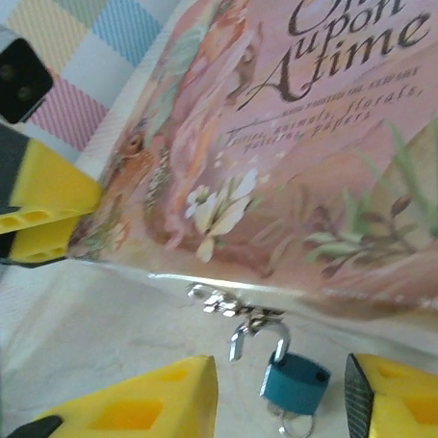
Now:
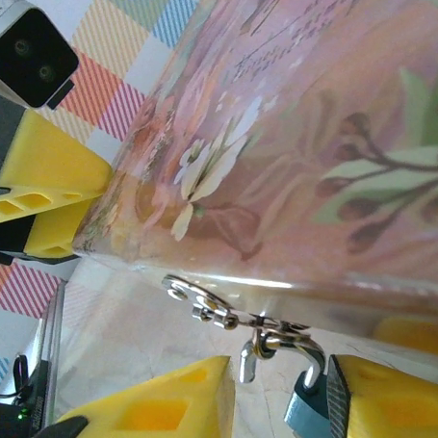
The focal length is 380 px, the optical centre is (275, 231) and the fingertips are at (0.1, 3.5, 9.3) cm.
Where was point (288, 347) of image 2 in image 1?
[266, 328]
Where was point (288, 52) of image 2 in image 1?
[273, 142]
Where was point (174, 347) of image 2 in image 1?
[141, 339]
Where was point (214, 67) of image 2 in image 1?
[205, 124]
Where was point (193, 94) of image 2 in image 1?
[187, 142]
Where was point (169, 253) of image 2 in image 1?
[199, 270]
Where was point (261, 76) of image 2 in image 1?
[253, 152]
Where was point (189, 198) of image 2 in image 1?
[207, 232]
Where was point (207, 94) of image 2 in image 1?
[202, 148]
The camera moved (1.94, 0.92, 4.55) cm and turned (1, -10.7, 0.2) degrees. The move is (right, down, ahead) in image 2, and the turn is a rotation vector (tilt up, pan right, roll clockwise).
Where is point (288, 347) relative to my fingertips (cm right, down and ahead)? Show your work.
Match in image 1: (266, 328)
Lens distortion: small
Without the rotation = (266, 328) rotated by (-1, 10.7, -0.2) degrees = (338, 336)
Shift in x = 338 - 288 = 50 px
Pixels from centre = 338 - 275 = 63 px
Depth = (focal length × move right - pixels from centre × move ahead) / shift = (380 × 1.94 - 63 × 4.55) / 50 = (737.2 - 286.65) / 50 = 450.55 / 50 = 9.0 cm
Right of the camera = (x - centre x) × depth / focal length = (288 - 275) × 9.0 / 380 = 0.3 cm
Down from the camera = (y - centre y) × depth / focal length = (347 - 231) × 9.0 / 380 = 2.7 cm
From the fingertips = (right, down, depth) - fingertips = (0.3, 2.7, 9.0) - (0.1, 3.5, 9.3) = (0.2, -0.8, -0.3) cm
Between the fingers? yes
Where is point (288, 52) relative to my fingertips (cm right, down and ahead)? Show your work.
Match in image 1: (273, 142)
Lens distortion: small
Without the rotation = (273, 142) rotated by (-1, 10.7, -0.2) degrees = (344, 147)
Shift in y = 147 - 52 = 95 px
Pixels from centre = 147 - 231 = -84 px
Depth = (focal length × move down - pixels from centre × move ahead) / shift = (380 × 0.92 - (-84) × 4.55) / 95 = (349.6 - (-382.2)) / 95 = 731.8 / 95 = 7.7 cm
Right of the camera = (x - centre x) × depth / focal length = (288 - 275) × 7.7 / 380 = 0.3 cm
Down from the camera = (y - centre y) × depth / focal length = (52 - 231) × 7.7 / 380 = -3.6 cm
From the fingertips = (right, down, depth) - fingertips = (0.3, -3.6, 7.7) - (0.1, 3.5, 9.3) = (0.2, -7.1, -1.6) cm
Between the fingers? no
